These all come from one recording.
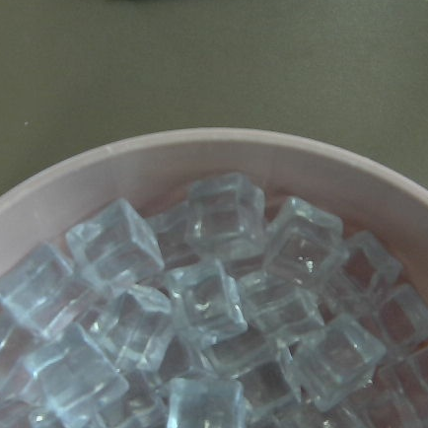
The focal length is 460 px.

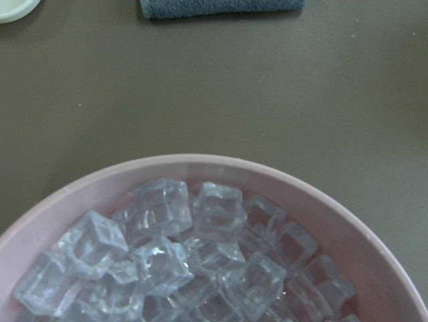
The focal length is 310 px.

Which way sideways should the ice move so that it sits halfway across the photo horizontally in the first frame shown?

right

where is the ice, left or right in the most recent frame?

left

